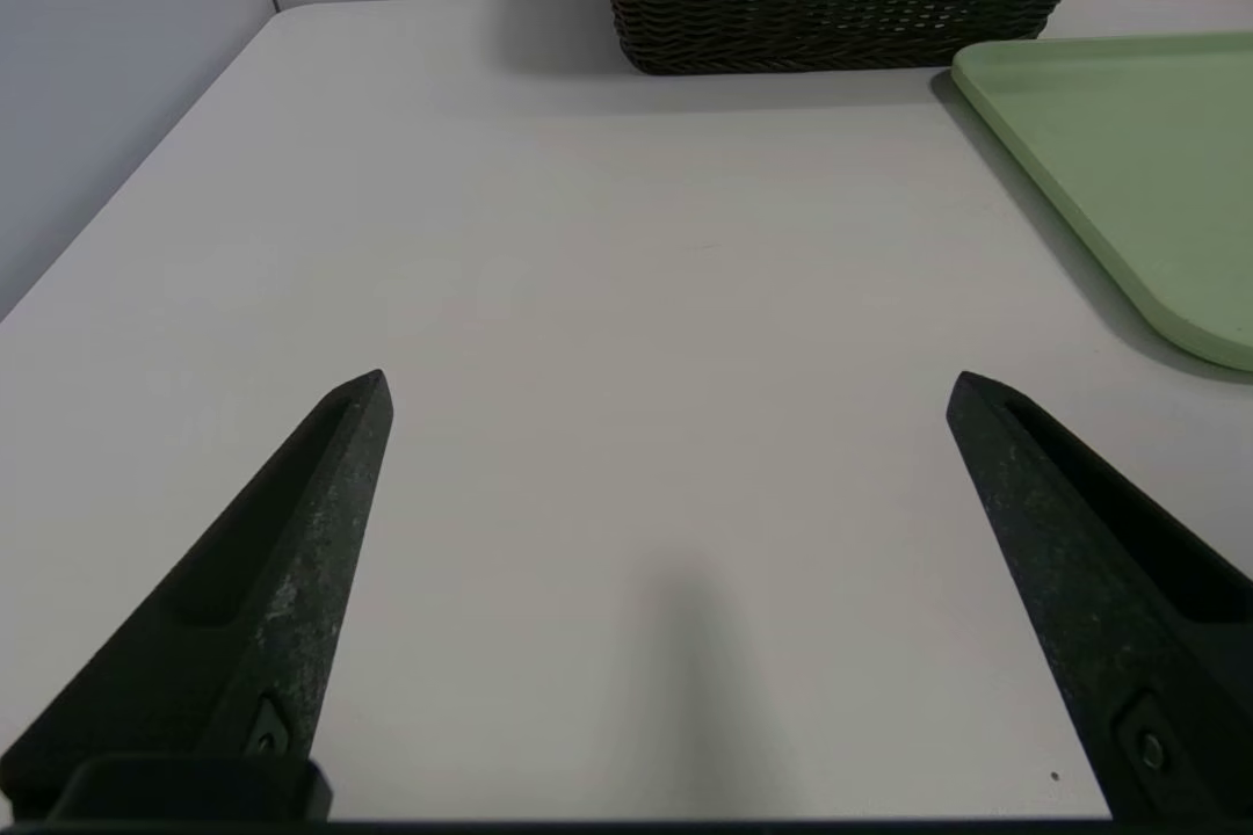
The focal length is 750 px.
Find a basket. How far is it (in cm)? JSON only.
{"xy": [685, 36], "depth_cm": 40.5}
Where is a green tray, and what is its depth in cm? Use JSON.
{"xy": [1180, 135], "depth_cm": 34.8}
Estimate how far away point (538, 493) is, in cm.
22.4
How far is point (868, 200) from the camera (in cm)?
32.8
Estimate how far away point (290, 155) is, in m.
0.383
